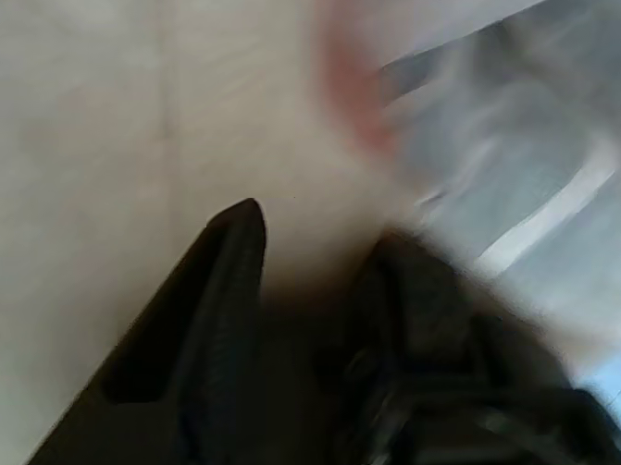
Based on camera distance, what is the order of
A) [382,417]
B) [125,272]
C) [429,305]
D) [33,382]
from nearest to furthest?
[382,417] → [429,305] → [125,272] → [33,382]

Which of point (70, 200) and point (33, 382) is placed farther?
point (33, 382)

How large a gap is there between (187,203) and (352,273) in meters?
0.169

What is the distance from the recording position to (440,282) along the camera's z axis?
472 millimetres

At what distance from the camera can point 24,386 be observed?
25.85 inches

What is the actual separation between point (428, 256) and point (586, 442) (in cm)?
18.8

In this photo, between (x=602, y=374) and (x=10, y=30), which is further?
(x=602, y=374)

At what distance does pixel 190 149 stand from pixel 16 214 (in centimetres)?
14.3

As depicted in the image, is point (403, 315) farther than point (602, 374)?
No

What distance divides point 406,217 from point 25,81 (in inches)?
11.84

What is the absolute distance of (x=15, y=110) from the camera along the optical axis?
43.0 centimetres

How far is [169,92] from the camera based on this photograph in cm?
42.8

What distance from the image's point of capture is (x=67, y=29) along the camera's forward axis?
15.42 inches

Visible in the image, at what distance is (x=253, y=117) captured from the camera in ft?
1.465

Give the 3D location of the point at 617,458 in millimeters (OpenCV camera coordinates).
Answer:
(206, 153, 374)

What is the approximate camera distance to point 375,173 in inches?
19.45

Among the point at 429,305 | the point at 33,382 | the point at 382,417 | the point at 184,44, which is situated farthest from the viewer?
the point at 33,382

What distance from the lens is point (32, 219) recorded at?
0.499m

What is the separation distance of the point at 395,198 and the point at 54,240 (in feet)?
0.906

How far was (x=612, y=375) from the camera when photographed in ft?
2.658

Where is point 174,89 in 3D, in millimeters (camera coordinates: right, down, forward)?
(-89, -96, 426)

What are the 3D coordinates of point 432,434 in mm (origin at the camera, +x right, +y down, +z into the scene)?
(76, 126, 365)

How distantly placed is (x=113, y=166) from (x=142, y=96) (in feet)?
0.221
